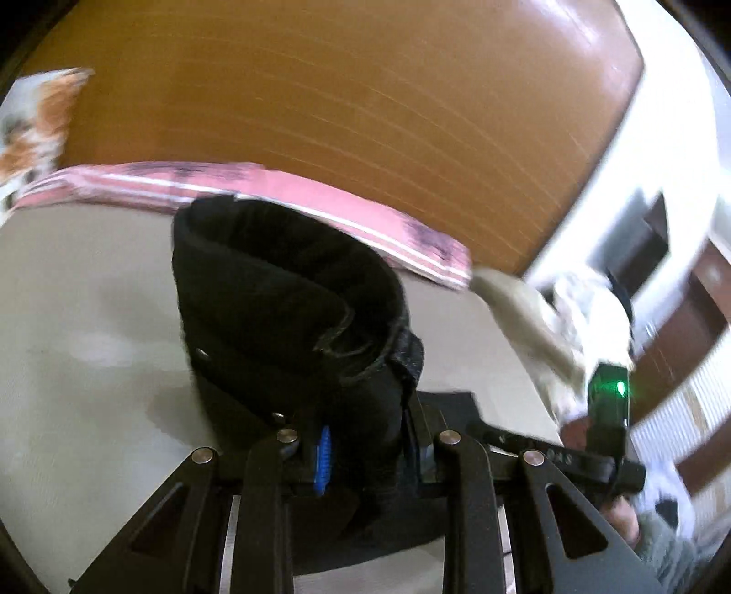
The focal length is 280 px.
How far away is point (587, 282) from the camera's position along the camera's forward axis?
1.015 m

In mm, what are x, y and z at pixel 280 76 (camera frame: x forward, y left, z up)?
(400, 173, 466)

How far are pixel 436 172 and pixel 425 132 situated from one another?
11.4 cm

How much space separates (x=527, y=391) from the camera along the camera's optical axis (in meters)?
0.554

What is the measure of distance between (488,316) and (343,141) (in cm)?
57.8

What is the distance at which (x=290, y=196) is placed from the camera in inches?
17.71

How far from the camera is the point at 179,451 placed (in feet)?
0.632

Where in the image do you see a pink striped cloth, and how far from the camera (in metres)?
(320, 205), 0.479 metres

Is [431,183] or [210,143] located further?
[431,183]

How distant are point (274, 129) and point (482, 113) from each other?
48.6cm

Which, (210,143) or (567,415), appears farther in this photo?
(567,415)

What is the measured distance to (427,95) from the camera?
483 mm

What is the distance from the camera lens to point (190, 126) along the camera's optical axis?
41.7 cm

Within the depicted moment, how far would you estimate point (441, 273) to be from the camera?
65.2 cm

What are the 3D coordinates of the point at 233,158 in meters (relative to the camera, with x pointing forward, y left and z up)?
(0.507, 0.293, 0.331)

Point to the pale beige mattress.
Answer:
(82, 320)

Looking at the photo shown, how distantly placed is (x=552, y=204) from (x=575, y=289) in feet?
1.594

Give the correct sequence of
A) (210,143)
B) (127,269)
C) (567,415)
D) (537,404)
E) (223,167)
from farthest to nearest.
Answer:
(567,415) → (537,404) → (210,143) → (223,167) → (127,269)

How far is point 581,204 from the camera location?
0.726 meters
